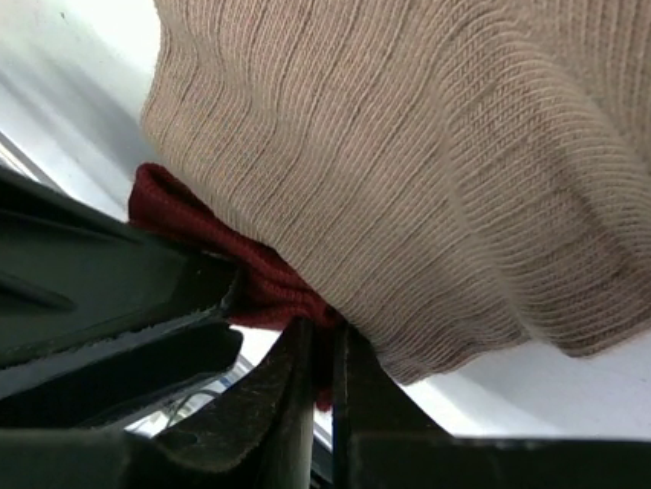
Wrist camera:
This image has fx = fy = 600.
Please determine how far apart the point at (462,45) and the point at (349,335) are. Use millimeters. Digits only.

74

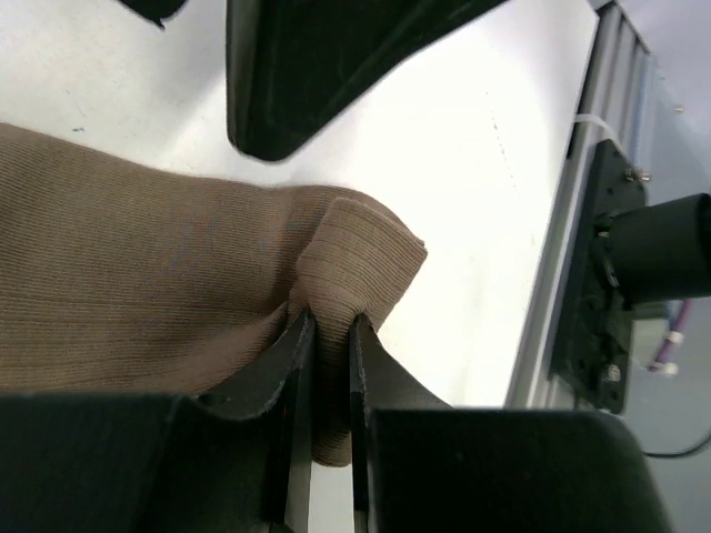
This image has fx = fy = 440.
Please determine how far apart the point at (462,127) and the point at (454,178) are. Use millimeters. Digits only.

35

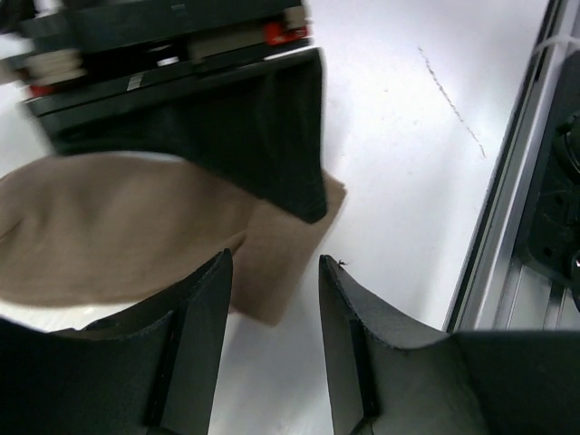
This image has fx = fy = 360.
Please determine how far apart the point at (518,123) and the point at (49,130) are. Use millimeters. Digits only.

295

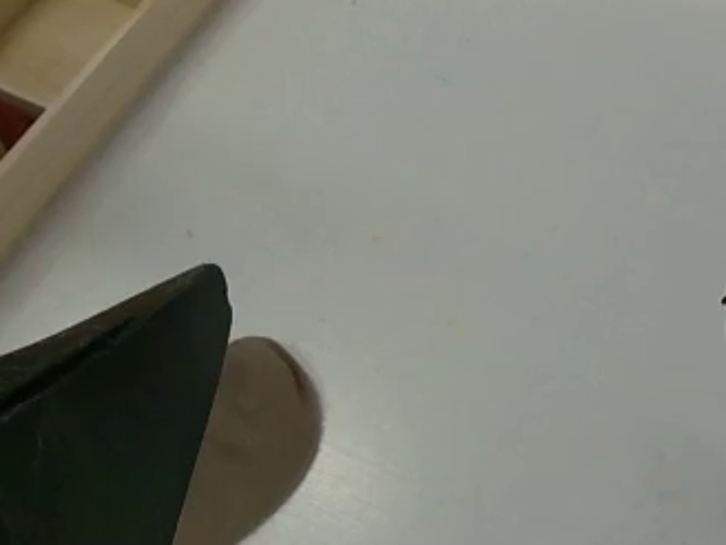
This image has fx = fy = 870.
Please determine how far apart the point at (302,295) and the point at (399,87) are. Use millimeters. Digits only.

151

